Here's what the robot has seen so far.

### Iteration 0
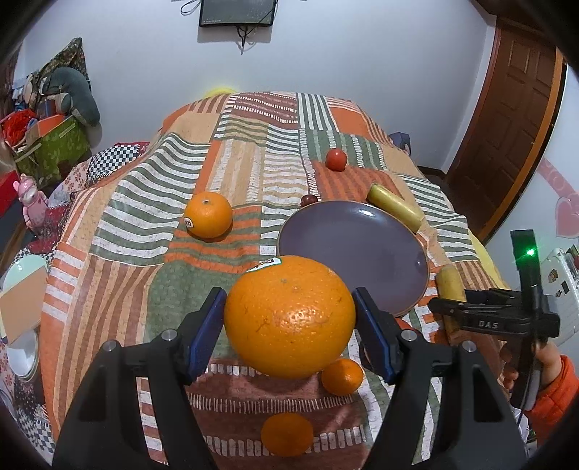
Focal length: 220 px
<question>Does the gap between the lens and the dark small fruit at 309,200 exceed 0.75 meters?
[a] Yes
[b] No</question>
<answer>b</answer>
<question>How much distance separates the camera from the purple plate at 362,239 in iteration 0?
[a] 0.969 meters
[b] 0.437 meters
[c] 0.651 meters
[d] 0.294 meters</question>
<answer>d</answer>
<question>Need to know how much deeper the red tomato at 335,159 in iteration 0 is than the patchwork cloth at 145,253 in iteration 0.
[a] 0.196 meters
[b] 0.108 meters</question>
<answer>a</answer>

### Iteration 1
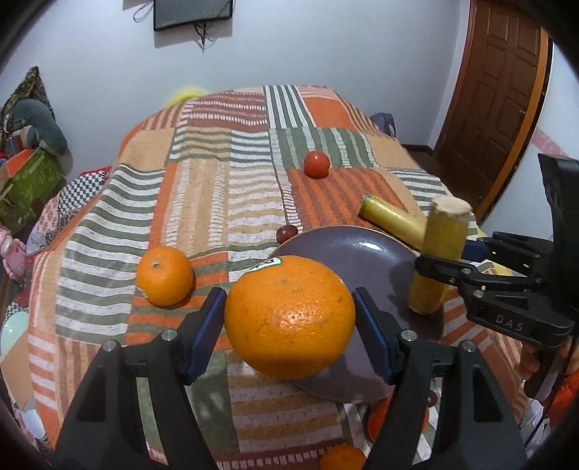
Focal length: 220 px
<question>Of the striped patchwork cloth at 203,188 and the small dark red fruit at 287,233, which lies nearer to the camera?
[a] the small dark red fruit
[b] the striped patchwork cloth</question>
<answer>a</answer>
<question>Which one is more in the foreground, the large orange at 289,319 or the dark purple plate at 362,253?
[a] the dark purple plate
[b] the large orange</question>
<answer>b</answer>
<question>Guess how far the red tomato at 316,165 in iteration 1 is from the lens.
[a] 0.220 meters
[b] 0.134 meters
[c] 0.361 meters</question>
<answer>c</answer>

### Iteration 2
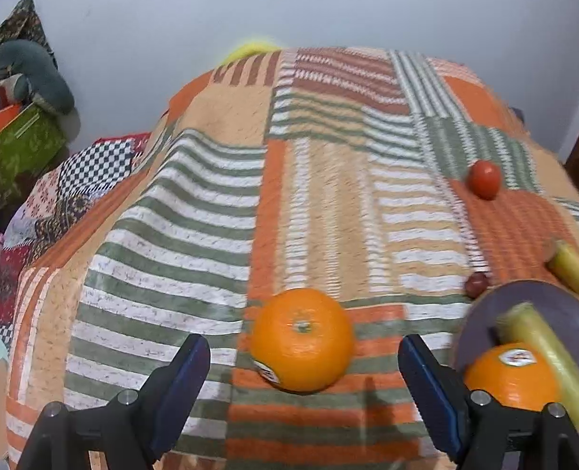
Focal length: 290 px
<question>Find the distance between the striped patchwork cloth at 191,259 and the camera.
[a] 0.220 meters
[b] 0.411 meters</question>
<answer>a</answer>
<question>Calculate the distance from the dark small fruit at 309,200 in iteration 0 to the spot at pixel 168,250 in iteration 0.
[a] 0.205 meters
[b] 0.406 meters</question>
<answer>a</answer>
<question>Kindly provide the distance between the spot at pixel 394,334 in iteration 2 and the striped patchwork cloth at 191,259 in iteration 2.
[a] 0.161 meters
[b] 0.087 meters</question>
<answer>a</answer>
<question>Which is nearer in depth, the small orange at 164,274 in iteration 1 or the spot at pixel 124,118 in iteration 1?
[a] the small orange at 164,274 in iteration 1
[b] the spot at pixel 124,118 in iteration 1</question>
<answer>a</answer>
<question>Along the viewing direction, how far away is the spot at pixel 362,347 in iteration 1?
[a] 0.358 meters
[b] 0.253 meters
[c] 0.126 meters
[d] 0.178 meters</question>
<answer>d</answer>
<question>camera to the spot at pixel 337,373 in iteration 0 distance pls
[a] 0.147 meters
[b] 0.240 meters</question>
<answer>a</answer>
